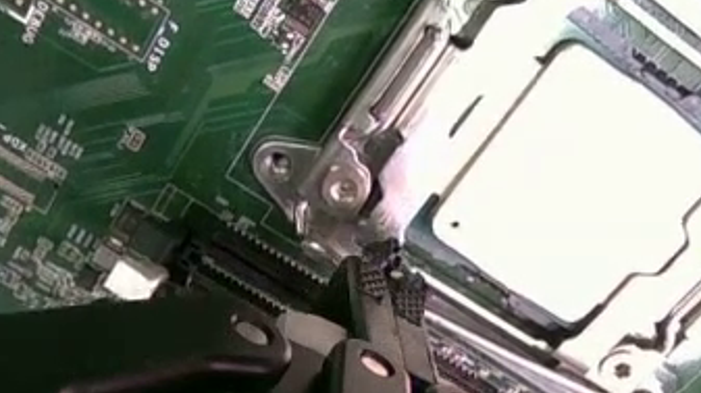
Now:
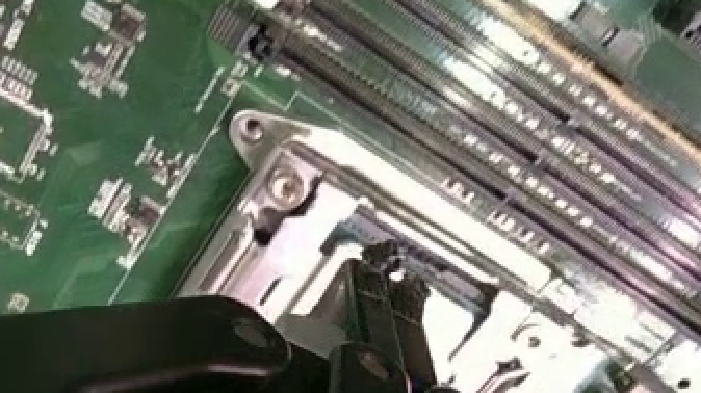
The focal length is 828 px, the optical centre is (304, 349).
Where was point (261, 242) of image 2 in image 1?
[460, 45]
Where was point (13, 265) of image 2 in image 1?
[130, 85]
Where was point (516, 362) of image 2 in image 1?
out of view
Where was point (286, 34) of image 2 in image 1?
out of view
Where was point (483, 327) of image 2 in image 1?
out of view
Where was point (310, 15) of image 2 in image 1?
out of view
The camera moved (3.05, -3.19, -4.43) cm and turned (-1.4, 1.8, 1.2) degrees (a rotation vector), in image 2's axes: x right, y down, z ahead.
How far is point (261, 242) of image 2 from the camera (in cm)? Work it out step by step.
Same point in image 1: (460, 45)
Lens distortion: small
With the camera's turn undone = (460, 45) rotated by (1.4, -1.8, -1.2) degrees = (428, 21)
Parallax in y = 21 - 242 = -221 px
Pixels from centre = 21 - 349 = -328 px
Depth = (focal length × move down - pixels from centre × move ahead) / parallax = (828 × (-3.19) - (-328) × (-4.43)) / (-221) = (-2641.32 - 1453.04) / (-221) = -4094.36 / (-221) = 18.5 cm
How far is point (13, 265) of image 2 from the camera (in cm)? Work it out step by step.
Same point in image 1: (130, 85)
Lens distortion: small
With the camera's turn undone = (130, 85) rotated by (1.4, -1.8, -1.2) degrees = (95, 65)
Parallax in y = 65 - 265 = -200 px
Pixels from centre = 65 - 349 = -284 px
Depth = (focal length × move down - pixels from centre × move ahead) / parallax = (828 × (-3.19) - (-284) × (-4.43)) / (-200) = (-2641.32 - 1258.12) / (-200) = -3899.44 / (-200) = 19.5 cm
